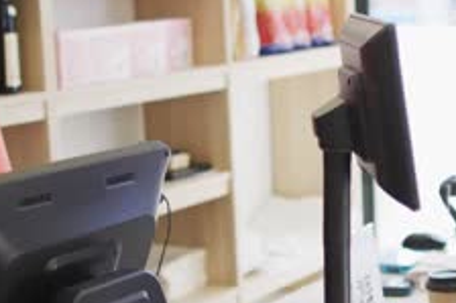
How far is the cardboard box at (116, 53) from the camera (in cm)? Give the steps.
Edge pixels: (57, 59), (192, 44)
Physical span ≈ 34.8 cm
Apparent span = √((192 − 57)² + (59 − 44)²) = 136 px
Focal length ≈ 1070 px
Distance = focal length × physical span ÷ apparent span = 1070 × 34.8 ÷ 136 = 273.8 cm
